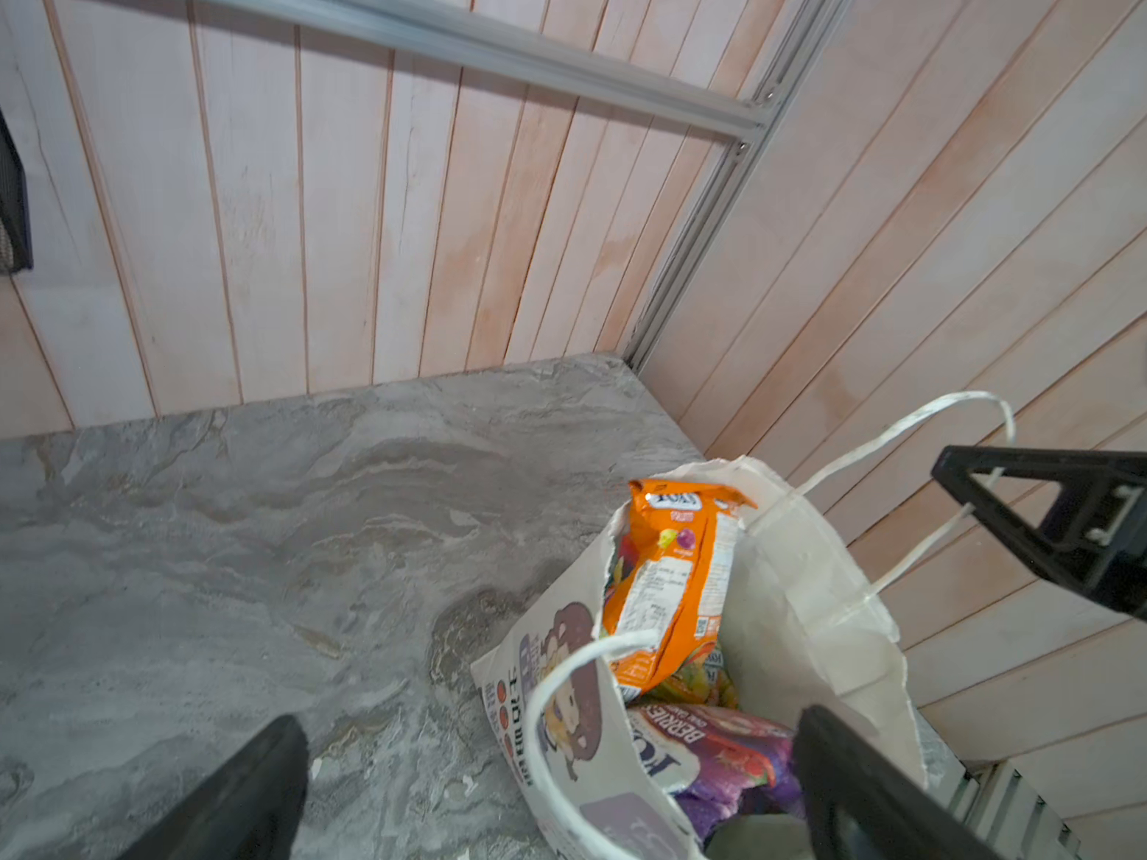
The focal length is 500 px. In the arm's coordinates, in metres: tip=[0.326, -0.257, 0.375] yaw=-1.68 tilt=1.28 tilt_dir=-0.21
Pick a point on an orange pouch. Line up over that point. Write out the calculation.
Orange pouch: at (684, 526)
Where the gripper would land: below the picture
Offset right in the picture ≈ 0.118 m
Offset up in the picture ≈ 0.152 m
Picture right, in the arm's axes = (cos(yaw), sin(yaw)) = (cos(-1.68), sin(-1.68)) = (-0.109, -0.994)
Picture up, in the arm's axes = (-sin(yaw), cos(yaw)) = (0.994, -0.109)
Move = offset right * picture right + offset up * picture up = 0.118 * (-0.109, -0.994) + 0.152 * (0.994, -0.109) = (0.138, -0.134) m
Goal = tip + move = (0.326, -0.257) + (0.138, -0.134) = (0.464, -0.391) m
Distance to move = sqrt(0.138^2 + (-0.134)^2) = 0.192 m
Lined up before moving (within 0.02 m)? 0.192 >= 0.02, so no
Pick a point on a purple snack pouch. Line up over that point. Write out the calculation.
Purple snack pouch: at (713, 752)
Where the gripper would land: below the picture
Offset right in the picture ≈ 0.133 m
Offset up in the picture ≈ 0.047 m
Picture right, in the arm's axes = (cos(yaw), sin(yaw)) = (cos(-1.68), sin(-1.68)) = (-0.109, -0.994)
Picture up, in the arm's axes = (-sin(yaw), cos(yaw)) = (0.994, -0.109)
Move = offset right * picture right + offset up * picture up = 0.133 * (-0.109, -0.994) + 0.047 * (0.994, -0.109) = (0.032, -0.137) m
Goal = tip + move = (0.326, -0.257) + (0.032, -0.137) = (0.358, -0.394) m
Distance to move = sqrt(0.032^2 + (-0.137)^2) = 0.141 m
Lined up before moving (within 0.02 m)? 0.141 >= 0.02, so no
